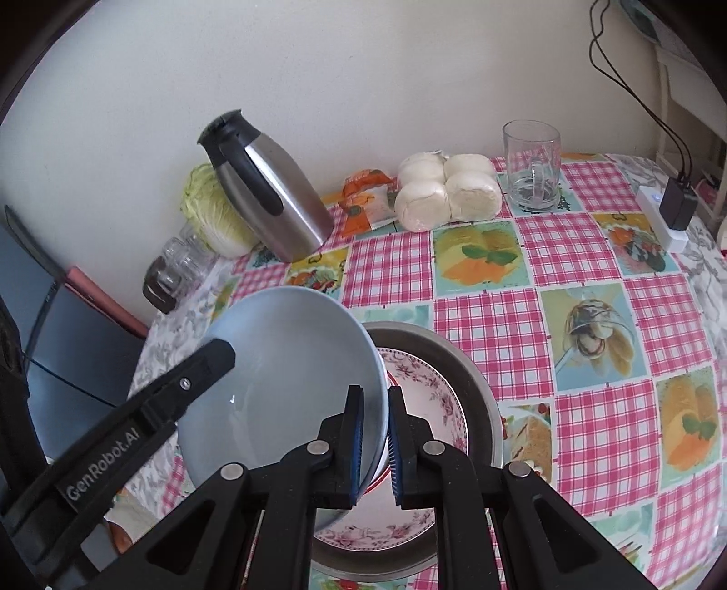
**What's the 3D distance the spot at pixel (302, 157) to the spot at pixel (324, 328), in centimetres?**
Around 51.0 cm, point to point.

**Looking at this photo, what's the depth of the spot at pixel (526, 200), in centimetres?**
Maybe 31.9 cm.

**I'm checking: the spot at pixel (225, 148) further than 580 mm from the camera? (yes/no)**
no

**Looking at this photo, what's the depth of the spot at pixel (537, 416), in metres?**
Around 0.213 m.

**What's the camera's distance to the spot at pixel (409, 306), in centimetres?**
32.9 cm from the camera.

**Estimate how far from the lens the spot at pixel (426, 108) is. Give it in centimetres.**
38.4 cm from the camera.

